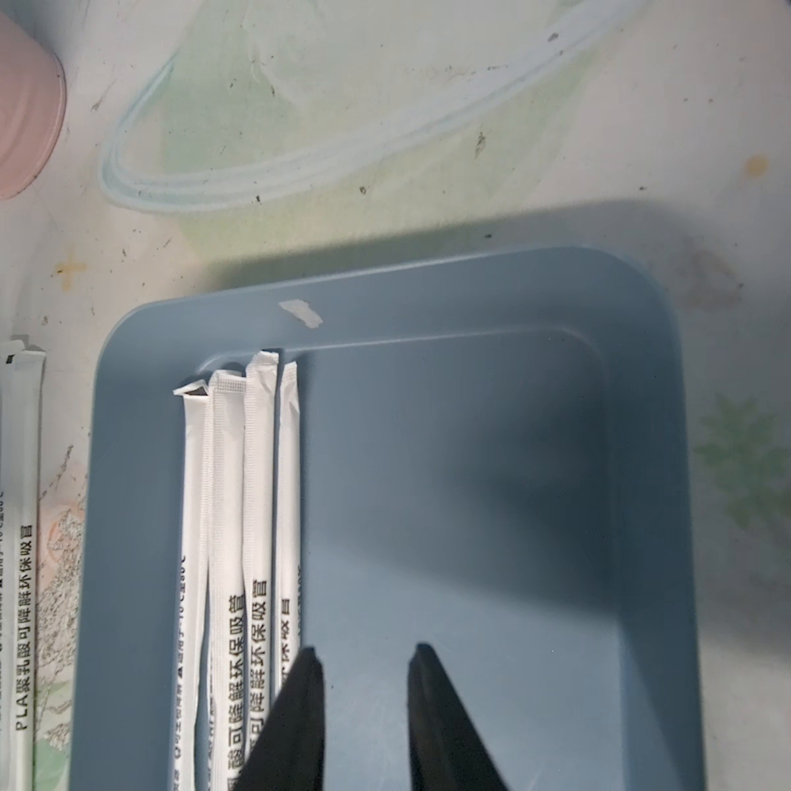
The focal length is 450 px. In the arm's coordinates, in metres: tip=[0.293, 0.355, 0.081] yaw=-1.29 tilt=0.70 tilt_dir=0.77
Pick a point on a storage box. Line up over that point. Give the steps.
Storage box: at (501, 478)
Spot straight below the gripper: (424, 591)
Error right in the image ≈ 0.027 m
Error up in the image ≈ 0.036 m
Image right, in the arm's axes = (cos(yaw), sin(yaw)) = (cos(-1.29), sin(-1.29)) = (0.277, -0.961)
Image up, in the arm's axes = (-sin(yaw), cos(yaw)) = (0.961, 0.277)
Move = error right × image right + error up × image up = 0.027 × (0.277, -0.961) + 0.036 × (0.961, 0.277) = (0.042, -0.016) m
New position = tip + move = (0.293, 0.355) + (0.042, -0.016) = (0.335, 0.339) m
Length of the move = √(0.042² + (-0.016)²) = 0.045 m
Lined up to begin with (within 0.02 m)? 0.045 ≥ 0.02, so no
